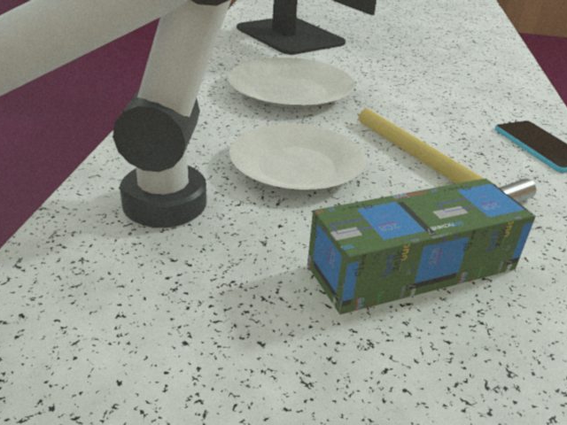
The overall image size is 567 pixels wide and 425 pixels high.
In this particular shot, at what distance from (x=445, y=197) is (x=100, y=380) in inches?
14.70

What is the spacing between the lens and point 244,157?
0.74m

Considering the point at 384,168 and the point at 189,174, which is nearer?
the point at 189,174

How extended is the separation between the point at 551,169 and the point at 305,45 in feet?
1.90

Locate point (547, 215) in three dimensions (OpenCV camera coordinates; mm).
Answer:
(328, 4, 691)

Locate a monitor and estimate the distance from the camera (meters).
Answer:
(305,31), 1.244 meters

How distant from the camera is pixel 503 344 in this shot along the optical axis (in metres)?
0.51

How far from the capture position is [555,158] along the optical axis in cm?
80.3

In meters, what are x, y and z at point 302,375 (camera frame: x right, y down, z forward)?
(0.016, 0.138, 0.465)

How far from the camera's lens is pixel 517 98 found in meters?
1.01

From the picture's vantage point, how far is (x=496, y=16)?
1486 mm

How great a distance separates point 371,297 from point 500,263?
0.15 metres

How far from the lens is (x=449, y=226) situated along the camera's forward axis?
533mm

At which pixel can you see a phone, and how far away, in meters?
[545,146], 0.833 meters

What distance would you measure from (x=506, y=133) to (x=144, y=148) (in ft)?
1.89

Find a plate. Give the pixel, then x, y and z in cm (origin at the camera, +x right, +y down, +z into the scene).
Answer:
[297,156], at (1.9, -7.9, 77.3)

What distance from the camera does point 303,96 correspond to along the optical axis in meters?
0.95

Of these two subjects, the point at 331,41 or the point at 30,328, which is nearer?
the point at 30,328

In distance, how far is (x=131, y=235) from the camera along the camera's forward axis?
2.000 feet

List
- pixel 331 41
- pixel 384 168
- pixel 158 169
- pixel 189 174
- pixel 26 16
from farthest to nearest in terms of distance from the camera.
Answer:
pixel 331 41
pixel 384 168
pixel 189 174
pixel 158 169
pixel 26 16
